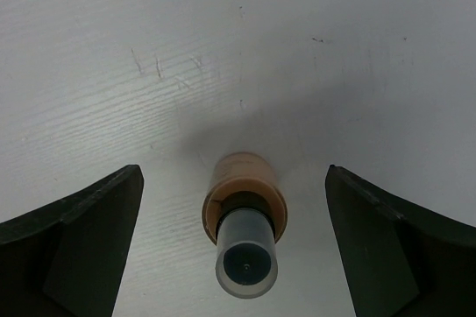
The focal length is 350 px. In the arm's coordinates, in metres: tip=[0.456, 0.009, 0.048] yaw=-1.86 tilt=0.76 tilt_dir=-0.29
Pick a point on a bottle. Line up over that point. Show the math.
Bottle: at (245, 217)
Where the gripper would land: (231, 172)
Error right in the image ≈ 0.006 m
Error up in the image ≈ -0.009 m
Image right, in the arm's axes = (cos(yaw), sin(yaw)) = (cos(-1.86), sin(-1.86)) = (-0.285, -0.958)
Image up, in the arm's axes = (-sin(yaw), cos(yaw)) = (0.958, -0.285)
Move = error right · image right + error up · image up = 0.006 · (-0.285, -0.958) + (-0.009) · (0.958, -0.285) = (-0.010, -0.003) m
Target = tip + move = (0.456, 0.009) + (-0.010, -0.003) = (0.446, 0.006) m
Length of the move = √((-0.010)² + (-0.003)²) = 0.010 m
Already lined up (within 0.02 m)? 0.010 < 0.02, so yes
